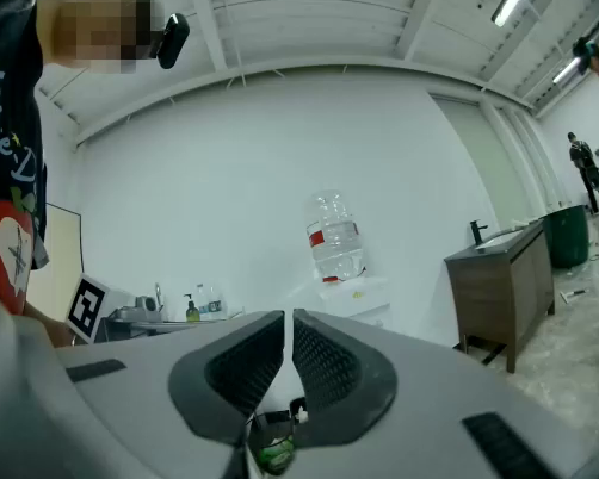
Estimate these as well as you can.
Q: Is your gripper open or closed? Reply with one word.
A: Closed
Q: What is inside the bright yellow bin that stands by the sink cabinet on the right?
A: The bin by the sink cabinet is dark green, not yellow, and you can't see what's inside it.
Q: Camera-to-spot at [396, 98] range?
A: The distance from the camera to the spot at [396, 98] comes out to 1.40 metres.
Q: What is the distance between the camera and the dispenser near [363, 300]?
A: From the viewpoint of this photo, the dispenser near [363, 300] is 0.72 metres away.
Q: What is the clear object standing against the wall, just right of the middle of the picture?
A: It is a large clear plastic water jug.
